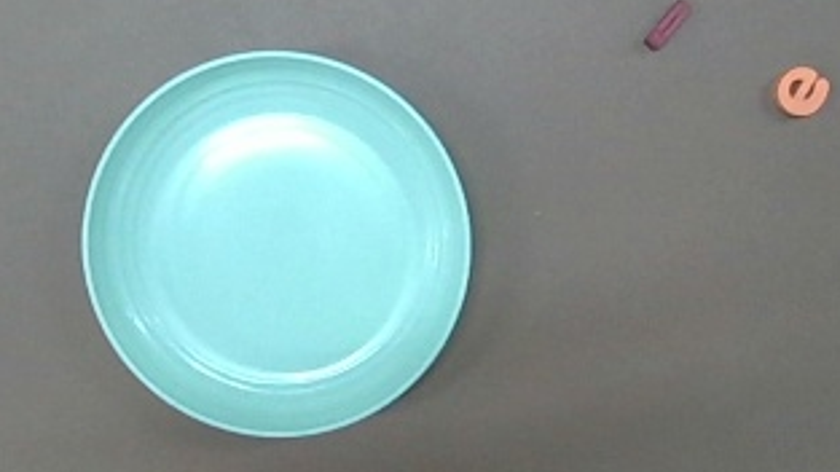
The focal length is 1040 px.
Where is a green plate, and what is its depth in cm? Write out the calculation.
Pixel: (277, 221)
Edge pixels: (84, 244), (470, 244)
Apparent span = 470 - 84 = 386 px
Physical span ~ 19.7 cm
Distance = focal length * physical span / apparent span = 1040 * 19.7 / 386 = 53.1 cm
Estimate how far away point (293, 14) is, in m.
0.540
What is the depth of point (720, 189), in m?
0.551
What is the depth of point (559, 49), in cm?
54.2
